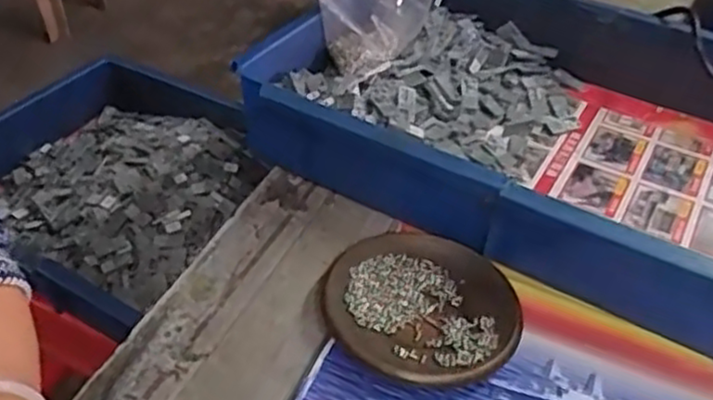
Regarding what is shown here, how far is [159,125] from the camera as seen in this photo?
839 mm

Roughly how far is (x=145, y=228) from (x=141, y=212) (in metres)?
0.021

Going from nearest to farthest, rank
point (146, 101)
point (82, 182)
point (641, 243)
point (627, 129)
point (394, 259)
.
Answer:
point (641, 243) < point (394, 259) < point (627, 129) < point (82, 182) < point (146, 101)

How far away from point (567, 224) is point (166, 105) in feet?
1.831

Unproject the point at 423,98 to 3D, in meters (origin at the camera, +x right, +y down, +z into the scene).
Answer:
(0.053, -0.081, 0.584)

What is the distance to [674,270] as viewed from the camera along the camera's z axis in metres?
0.404

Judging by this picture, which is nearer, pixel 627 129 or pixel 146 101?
pixel 627 129

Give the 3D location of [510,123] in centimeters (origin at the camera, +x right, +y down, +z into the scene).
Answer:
(12.6, -6.3, 60.7)

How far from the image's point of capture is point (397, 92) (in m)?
0.574

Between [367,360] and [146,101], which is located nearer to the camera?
[367,360]

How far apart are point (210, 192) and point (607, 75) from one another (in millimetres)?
379

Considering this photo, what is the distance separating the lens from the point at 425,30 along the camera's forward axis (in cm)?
65.5

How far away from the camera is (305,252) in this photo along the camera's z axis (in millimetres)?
485

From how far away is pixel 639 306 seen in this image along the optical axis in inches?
17.51

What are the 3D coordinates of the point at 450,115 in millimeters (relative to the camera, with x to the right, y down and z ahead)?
(75, -69, 592)

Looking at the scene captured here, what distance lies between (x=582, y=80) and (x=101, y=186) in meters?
0.462

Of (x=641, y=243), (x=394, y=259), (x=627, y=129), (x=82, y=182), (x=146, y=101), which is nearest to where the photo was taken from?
(x=641, y=243)

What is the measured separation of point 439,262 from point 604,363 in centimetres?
11.2

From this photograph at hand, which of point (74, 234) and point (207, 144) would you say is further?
point (207, 144)

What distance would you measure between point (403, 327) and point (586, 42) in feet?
1.144

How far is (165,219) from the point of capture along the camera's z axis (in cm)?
66.9

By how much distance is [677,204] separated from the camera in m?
0.554

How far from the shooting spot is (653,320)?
1.469ft
